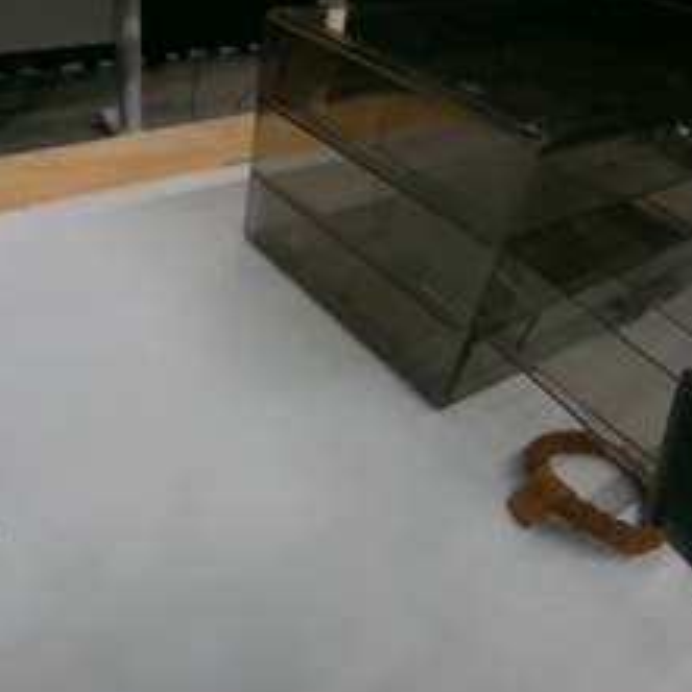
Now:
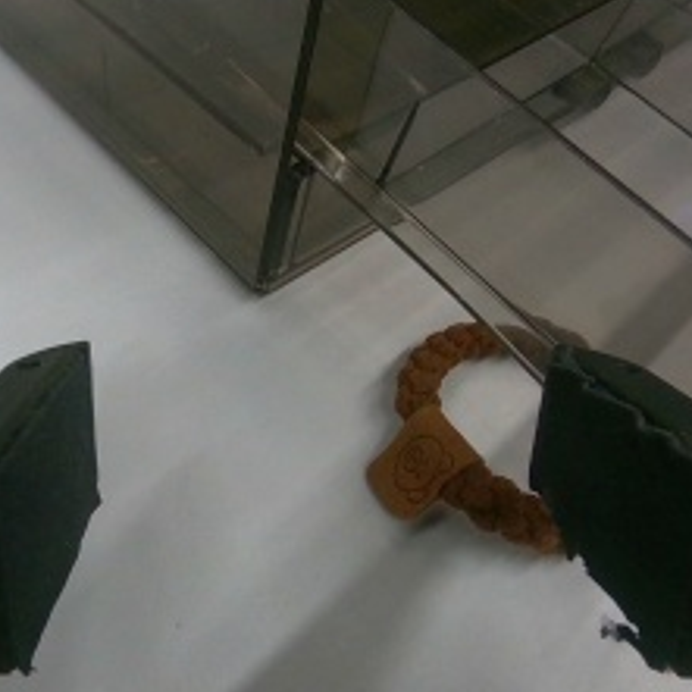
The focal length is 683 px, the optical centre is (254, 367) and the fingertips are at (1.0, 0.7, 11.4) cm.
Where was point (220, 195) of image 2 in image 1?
[416, 351]
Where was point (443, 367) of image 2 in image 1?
[550, 452]
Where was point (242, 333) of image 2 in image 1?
[428, 428]
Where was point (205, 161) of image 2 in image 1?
[407, 332]
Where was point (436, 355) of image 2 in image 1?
[547, 444]
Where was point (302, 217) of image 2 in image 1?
[470, 365]
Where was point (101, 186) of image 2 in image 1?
[337, 344]
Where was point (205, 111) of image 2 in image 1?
[419, 307]
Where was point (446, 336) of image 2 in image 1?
[552, 436]
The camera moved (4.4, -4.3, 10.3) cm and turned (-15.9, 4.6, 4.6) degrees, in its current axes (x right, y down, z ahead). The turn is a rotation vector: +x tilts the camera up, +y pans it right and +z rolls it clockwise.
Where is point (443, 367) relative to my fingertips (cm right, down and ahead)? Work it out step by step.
In image 1: (550, 452)
Lens distortion: small
Corrected for the turn = (550, 452) rotated by (15.9, -4.6, -4.6) degrees = (487, 240)
Disparity in y = 240 - 367 = -127 px
Pixels from centre = 240 - 367 = -127 px
Depth = (focal length * move down - pixels from centre * move ahead) / disparity = (683 * (-4.3) - (-127) * 10.3) / (-127) = (-2936.9 - (-1308.1)) / (-127) = -1628.8 / (-127) = 12.8 cm
Right of the camera = (x - centre x) * depth / focal length = (443 - 254) * 12.8 / 683 = 3.5 cm
Down from the camera = (y - centre y) * depth / focal length = (367 - 367) * 12.8 / 683 = 0.0 cm
From the fingertips = (right, down, depth) - fingertips = (3.5, 0.0, 12.8) - (1.0, 0.7, 11.4) = (2.5, -0.7, 1.4) cm
Would the fingertips close on that exact spot? no
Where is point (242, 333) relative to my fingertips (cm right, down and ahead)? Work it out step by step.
In image 1: (428, 428)
Lens distortion: small
Corrected for the turn = (428, 428) rotated by (15.9, -4.6, -4.6) degrees = (369, 225)
Disparity in x = 369 - 242 = 127 px
Pixels from centre = 369 - 254 = 115 px
Depth = (focal length * move right - pixels from centre * move ahead) / disparity = (683 * 4.4 - 115 * 10.3) / 127 = (3005.2 - 1184.5) / 127 = 1820.7 / 127 = 14.3 cm
Right of the camera = (x - centre x) * depth / focal length = (242 - 254) * 14.3 / 683 = -0.3 cm
Down from the camera = (y - centre y) * depth / focal length = (333 - 367) * 14.3 / 683 = -0.7 cm
From the fingertips = (right, down, depth) - fingertips = (-0.3, -0.7, 14.3) - (1.0, 0.7, 11.4) = (-1.3, -1.4, 2.9) cm
Would the fingertips close on that exact spot? no
